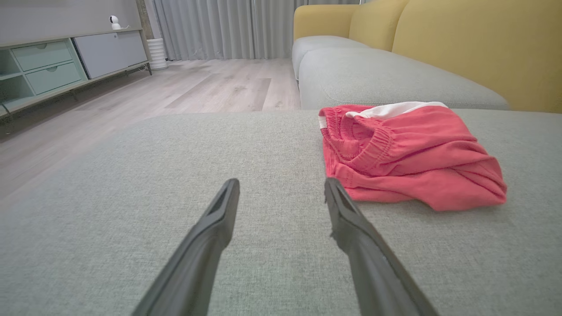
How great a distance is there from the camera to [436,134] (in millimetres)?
203

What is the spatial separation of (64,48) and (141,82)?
73.9cm

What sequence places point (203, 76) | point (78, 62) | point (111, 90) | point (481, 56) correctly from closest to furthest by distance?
point (481, 56) < point (78, 62) < point (111, 90) < point (203, 76)

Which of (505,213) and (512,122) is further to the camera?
(512,122)

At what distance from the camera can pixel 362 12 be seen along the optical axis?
1940mm

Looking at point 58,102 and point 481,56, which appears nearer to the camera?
point 481,56

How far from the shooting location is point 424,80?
638mm

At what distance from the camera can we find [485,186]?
0.581ft

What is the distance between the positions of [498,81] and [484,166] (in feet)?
2.479

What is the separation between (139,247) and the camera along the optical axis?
6.60 inches

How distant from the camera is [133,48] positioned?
2163 mm

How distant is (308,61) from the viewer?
1214 millimetres

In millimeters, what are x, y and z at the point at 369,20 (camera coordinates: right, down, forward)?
(746, -1241, 1771)

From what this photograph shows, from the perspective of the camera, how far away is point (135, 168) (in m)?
0.256

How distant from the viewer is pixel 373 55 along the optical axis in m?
1.021

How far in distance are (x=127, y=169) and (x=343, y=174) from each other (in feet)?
0.824

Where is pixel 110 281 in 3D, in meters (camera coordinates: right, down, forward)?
(-0.122, 0.082, 0.148)

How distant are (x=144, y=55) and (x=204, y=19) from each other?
1.218m

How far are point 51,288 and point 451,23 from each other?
1.346 m

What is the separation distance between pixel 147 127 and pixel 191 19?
11.767 ft

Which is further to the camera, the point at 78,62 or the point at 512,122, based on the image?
the point at 78,62

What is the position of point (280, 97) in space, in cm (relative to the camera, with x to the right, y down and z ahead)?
(-0.3, -54.6, 167.6)

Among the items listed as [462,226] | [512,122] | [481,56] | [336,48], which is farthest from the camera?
[336,48]
